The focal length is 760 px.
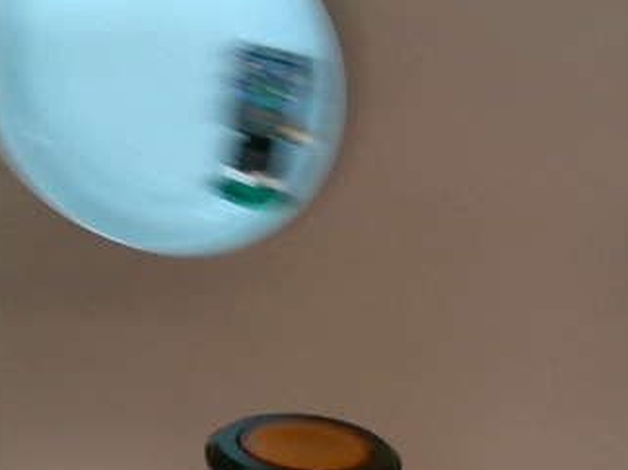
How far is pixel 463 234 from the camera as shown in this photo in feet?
1.394

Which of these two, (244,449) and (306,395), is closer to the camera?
(244,449)

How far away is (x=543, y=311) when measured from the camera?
438 millimetres

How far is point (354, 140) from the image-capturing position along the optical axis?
411mm

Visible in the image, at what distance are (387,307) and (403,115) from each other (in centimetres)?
11.5

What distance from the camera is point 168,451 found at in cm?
50.6

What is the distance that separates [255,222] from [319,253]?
4.5 cm

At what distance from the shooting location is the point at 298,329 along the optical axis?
1.506 feet

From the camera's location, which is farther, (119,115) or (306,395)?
(306,395)

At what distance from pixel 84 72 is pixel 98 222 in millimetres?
81

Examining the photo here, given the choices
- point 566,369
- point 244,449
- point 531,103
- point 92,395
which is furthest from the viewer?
point 92,395

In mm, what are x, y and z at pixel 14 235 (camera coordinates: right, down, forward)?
(-177, 1, 452)

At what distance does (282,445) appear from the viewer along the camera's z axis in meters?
0.139

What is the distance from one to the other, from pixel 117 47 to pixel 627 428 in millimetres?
377

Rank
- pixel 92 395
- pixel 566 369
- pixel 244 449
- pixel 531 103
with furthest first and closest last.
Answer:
pixel 92 395 → pixel 566 369 → pixel 531 103 → pixel 244 449

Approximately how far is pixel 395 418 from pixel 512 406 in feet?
0.245

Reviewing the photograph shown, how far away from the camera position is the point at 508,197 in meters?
0.414

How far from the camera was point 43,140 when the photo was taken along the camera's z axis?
0.421 m

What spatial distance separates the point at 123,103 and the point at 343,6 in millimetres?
126

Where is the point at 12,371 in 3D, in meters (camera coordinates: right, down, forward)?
(-0.198, 0.090, 0.492)

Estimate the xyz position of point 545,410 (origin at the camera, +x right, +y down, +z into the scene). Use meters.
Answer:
(0.147, 0.112, 0.465)

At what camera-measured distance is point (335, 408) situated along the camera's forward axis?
47.9 centimetres
